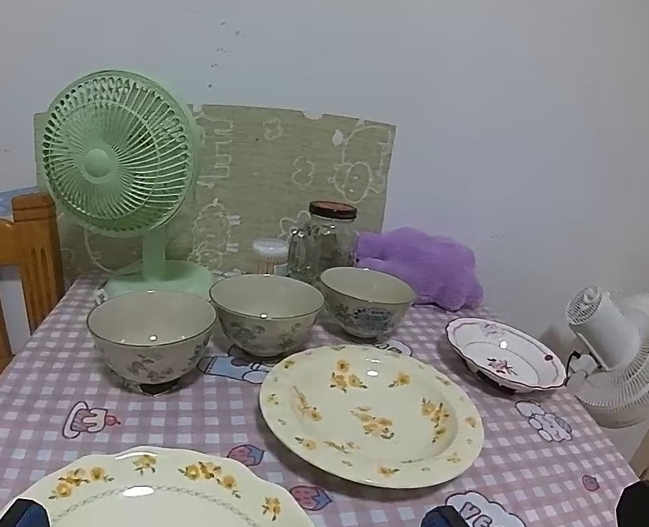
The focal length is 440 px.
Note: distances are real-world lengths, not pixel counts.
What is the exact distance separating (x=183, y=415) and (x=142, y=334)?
0.11 meters

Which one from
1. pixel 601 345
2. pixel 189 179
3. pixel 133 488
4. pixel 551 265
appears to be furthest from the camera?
pixel 551 265

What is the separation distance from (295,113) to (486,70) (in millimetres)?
361

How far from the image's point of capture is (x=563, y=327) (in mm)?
919

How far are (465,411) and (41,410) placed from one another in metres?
0.40

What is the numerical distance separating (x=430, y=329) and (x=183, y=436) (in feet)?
1.32

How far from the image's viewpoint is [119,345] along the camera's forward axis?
1.094ft

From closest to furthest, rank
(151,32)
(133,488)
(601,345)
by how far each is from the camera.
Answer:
(133,488) → (151,32) → (601,345)

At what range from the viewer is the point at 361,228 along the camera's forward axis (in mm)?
765

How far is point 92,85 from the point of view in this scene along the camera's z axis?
434mm

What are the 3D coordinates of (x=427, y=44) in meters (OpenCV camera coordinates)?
(0.190, -0.382, 0.684)

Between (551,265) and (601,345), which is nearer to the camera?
(601,345)

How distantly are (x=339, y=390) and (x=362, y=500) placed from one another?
138 millimetres

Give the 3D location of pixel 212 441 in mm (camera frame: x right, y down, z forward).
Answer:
(-92, 147, 337)

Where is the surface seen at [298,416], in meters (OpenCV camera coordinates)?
(-0.020, 0.128, 0.356)

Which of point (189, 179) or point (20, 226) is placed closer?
point (189, 179)

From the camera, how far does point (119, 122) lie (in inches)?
17.10

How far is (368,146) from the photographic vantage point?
72.4 cm

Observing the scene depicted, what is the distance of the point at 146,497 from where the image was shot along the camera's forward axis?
0.25m

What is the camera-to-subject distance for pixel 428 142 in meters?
0.74

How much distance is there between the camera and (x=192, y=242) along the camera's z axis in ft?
2.35

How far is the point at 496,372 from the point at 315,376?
0.25 meters

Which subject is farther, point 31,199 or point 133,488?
point 31,199
